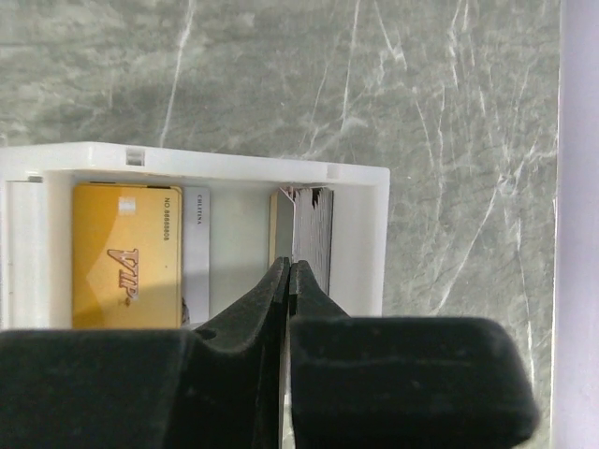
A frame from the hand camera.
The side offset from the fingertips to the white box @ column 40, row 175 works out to 116mm to the left.
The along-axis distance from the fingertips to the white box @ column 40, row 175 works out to 37mm.
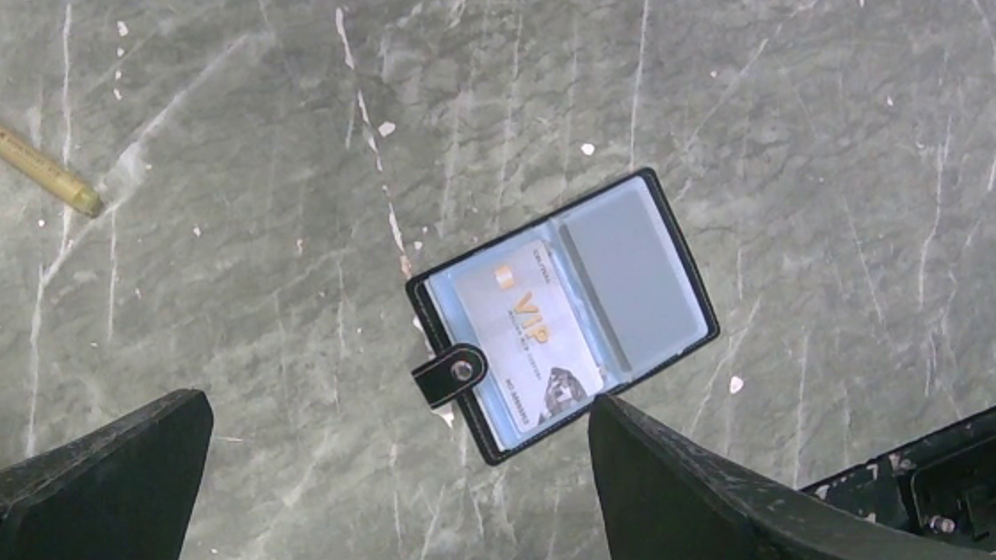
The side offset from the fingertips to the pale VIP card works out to 51mm to the right.
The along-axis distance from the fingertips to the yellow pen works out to 164mm.
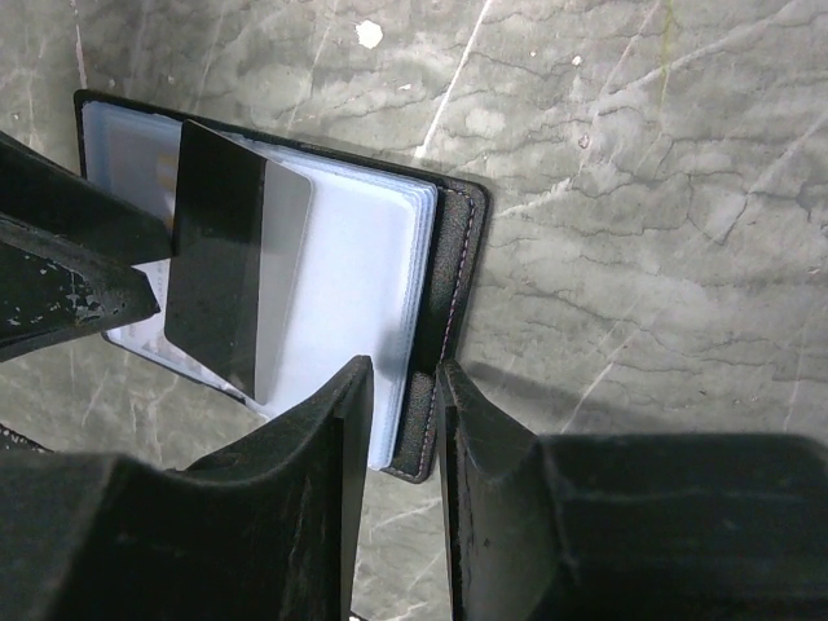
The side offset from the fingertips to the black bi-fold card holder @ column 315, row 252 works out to 29mm to the left.
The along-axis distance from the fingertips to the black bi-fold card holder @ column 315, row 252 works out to 26mm.
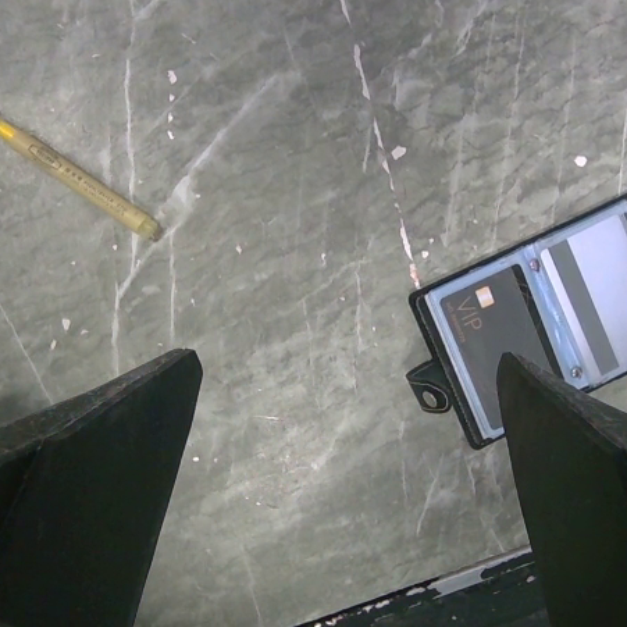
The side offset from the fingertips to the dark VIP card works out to 68mm to the right.
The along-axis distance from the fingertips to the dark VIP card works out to 115mm.
